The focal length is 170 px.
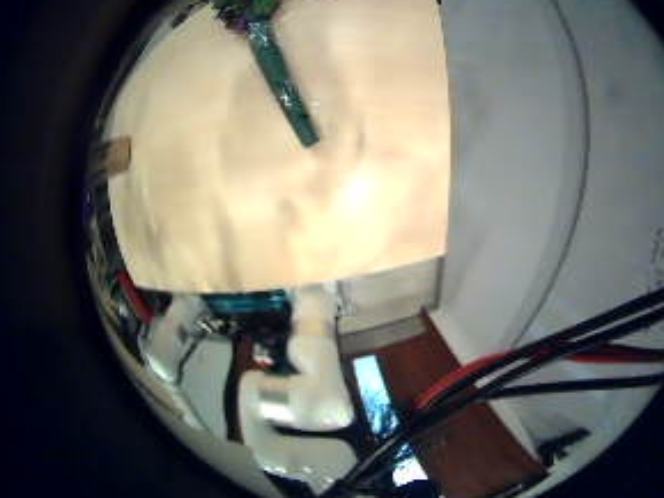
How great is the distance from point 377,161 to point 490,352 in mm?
1369

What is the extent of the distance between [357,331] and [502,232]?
5.228 feet

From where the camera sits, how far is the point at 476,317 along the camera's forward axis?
34.10 inches

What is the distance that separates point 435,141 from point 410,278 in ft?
4.08

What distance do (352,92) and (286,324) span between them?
663mm

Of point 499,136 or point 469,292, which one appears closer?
point 499,136

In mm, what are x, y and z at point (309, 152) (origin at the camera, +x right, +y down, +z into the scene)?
(-48, -162, 276)

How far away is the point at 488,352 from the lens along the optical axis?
2.575 ft

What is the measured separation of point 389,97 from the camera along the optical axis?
216 mm

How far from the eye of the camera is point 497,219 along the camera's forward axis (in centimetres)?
53.1

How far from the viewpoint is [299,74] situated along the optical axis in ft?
0.68

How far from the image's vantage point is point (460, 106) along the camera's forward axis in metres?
0.49

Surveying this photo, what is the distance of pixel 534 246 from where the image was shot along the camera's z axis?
37.2 cm

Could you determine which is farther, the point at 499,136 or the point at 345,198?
the point at 499,136

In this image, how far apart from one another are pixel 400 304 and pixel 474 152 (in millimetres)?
1352

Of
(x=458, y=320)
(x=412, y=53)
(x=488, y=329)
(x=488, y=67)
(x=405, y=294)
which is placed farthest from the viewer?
(x=405, y=294)

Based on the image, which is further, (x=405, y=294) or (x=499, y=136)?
(x=405, y=294)

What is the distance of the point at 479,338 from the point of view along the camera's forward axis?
87.3cm

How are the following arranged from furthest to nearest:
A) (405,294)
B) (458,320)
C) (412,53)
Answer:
(405,294)
(458,320)
(412,53)

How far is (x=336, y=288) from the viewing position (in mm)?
462

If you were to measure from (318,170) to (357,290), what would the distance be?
1178 mm

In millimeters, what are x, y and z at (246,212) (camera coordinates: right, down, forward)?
(-169, -63, 333)

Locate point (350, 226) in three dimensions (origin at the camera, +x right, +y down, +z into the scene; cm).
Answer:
(3.5, -4.5, 34.1)
